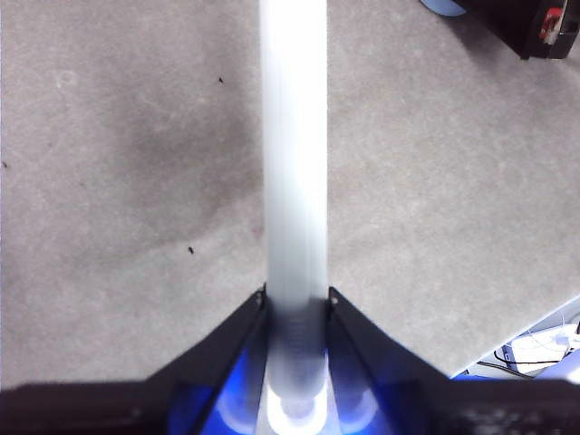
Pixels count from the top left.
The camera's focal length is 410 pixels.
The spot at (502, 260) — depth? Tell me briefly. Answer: From the lens, the spot at (502, 260) is about 30.3cm away.
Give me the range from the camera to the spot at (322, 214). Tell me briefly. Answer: Relative to the camera, the spot at (322, 214) sits at a depth of 11.2cm.
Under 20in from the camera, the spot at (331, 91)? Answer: Yes.
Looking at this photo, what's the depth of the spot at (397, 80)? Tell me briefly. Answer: The depth of the spot at (397, 80) is 31.6cm.
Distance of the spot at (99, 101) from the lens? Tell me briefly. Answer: Along the camera's viewing axis, the spot at (99, 101) is 27.3cm out.
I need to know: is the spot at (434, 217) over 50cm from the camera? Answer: No.
